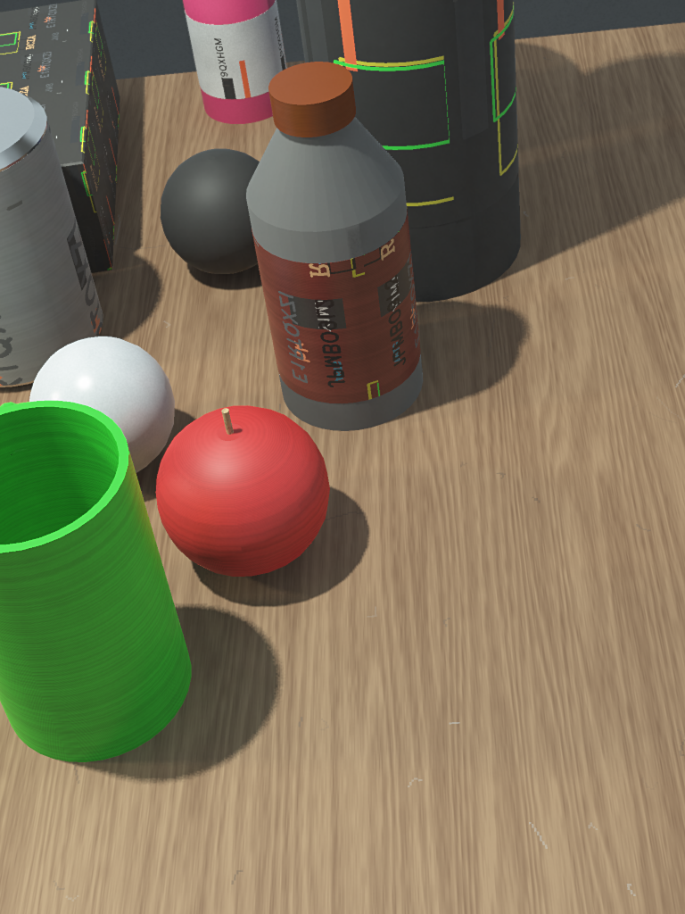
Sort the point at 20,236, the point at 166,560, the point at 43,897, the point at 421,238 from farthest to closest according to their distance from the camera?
the point at 421,238 > the point at 20,236 > the point at 166,560 > the point at 43,897

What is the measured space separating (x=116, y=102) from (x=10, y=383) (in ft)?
0.76

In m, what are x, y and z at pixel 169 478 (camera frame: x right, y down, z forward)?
(-0.061, 0.008, 0.507)

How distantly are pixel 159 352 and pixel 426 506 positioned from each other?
0.515 ft

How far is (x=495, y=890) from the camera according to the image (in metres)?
0.43

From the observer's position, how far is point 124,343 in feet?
1.84

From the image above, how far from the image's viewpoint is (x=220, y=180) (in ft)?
2.08

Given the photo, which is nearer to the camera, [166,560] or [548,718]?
[548,718]

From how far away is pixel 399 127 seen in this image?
582 millimetres

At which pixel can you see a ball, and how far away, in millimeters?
[210,211], 633 millimeters

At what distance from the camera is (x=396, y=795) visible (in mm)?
459

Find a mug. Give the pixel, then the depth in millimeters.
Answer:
(81, 589), 429 millimeters

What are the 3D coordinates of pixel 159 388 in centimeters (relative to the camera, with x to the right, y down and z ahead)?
(-7.1, -2.6, 55.6)

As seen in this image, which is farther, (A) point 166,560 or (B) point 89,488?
(A) point 166,560

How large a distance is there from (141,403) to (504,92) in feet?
0.65

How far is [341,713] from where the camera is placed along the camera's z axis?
19.07 inches

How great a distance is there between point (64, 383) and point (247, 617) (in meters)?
0.11

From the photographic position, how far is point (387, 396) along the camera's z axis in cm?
57.9

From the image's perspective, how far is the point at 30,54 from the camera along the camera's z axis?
2.385 ft
